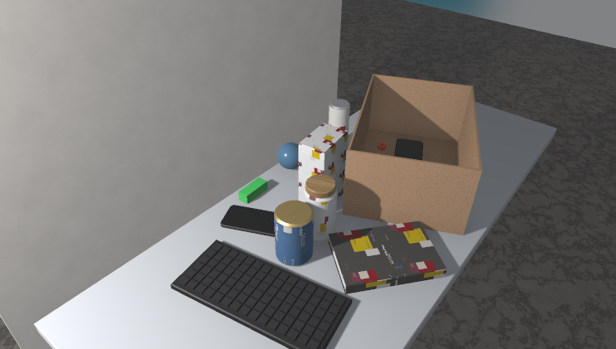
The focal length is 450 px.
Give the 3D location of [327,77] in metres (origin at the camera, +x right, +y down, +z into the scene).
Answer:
(0.075, -0.370, 1.712)

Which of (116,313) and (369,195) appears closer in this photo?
(116,313)

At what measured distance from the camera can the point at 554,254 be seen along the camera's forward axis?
2.137m

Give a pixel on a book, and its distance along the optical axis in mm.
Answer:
(385, 257), 864 mm

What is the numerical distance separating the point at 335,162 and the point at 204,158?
557mm

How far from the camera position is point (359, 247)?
0.884m

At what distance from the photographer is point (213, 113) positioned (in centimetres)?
131.9

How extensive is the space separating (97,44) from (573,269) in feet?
6.983

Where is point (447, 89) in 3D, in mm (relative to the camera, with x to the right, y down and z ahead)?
(363, -222, 1155)

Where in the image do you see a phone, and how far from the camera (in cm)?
(249, 220), 96.4 cm

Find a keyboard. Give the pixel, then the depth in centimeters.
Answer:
(265, 298), 79.2 centimeters

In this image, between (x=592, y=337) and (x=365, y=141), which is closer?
(x=365, y=141)

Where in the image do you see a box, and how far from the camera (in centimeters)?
[323,157], 89.1 centimeters

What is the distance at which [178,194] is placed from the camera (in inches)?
52.73

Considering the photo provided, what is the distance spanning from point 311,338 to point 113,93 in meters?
0.714

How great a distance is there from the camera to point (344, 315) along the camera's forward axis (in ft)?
2.565

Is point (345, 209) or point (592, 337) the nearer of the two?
point (345, 209)

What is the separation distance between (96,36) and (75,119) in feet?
0.616

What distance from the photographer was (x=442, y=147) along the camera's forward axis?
1207 mm

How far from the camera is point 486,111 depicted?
1.381 metres

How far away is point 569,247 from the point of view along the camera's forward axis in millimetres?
2173
